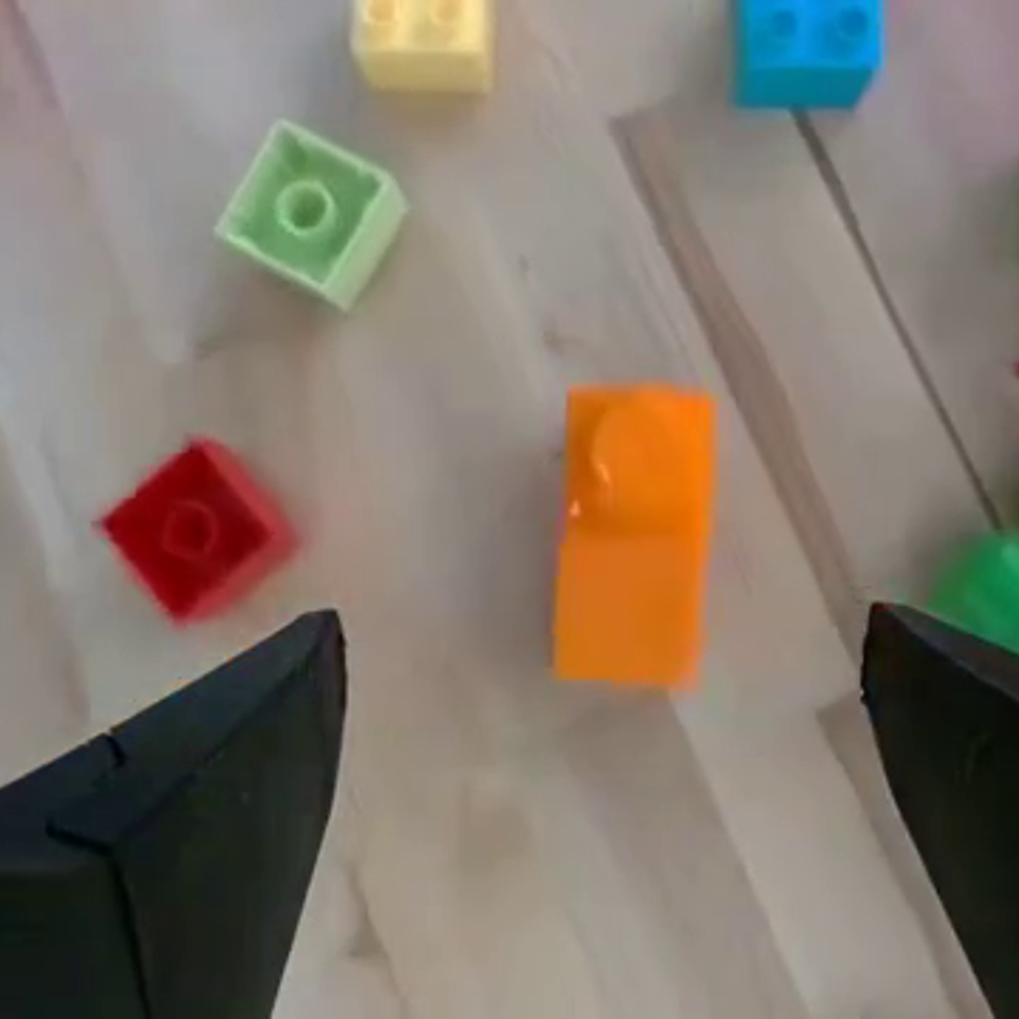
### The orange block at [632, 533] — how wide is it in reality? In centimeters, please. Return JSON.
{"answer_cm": 2.9}

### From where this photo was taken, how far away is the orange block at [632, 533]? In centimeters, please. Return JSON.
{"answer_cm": 18.5}

